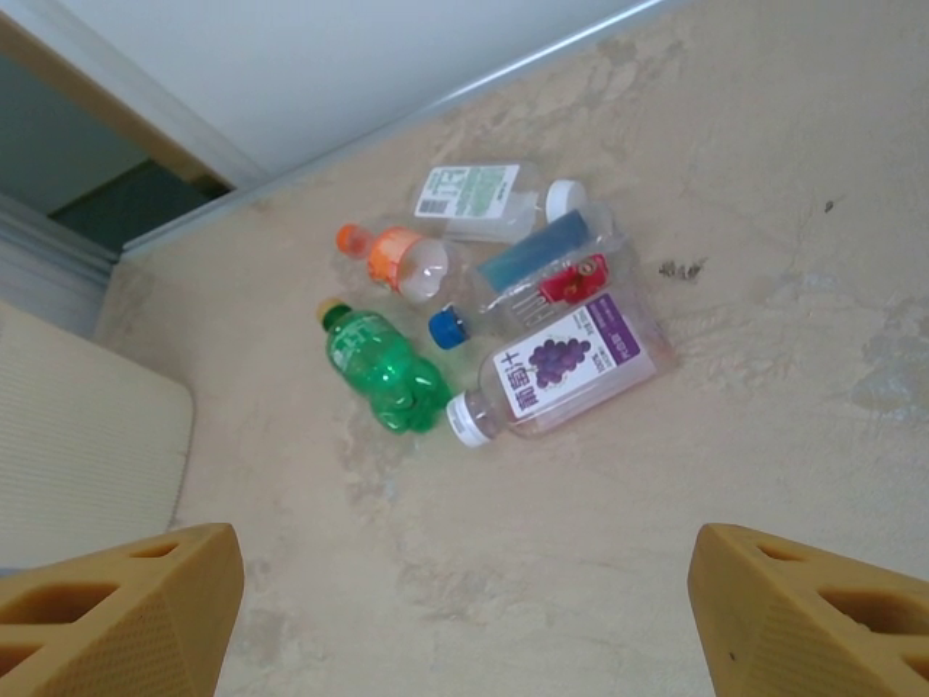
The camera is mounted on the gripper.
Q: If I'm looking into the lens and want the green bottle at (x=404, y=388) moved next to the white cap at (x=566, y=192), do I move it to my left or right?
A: left
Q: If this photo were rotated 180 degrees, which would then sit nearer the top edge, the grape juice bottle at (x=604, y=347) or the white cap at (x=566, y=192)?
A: the grape juice bottle
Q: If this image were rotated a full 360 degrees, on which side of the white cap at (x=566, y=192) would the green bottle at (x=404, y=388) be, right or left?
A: left
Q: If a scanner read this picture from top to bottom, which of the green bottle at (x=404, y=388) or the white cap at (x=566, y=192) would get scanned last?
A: the green bottle
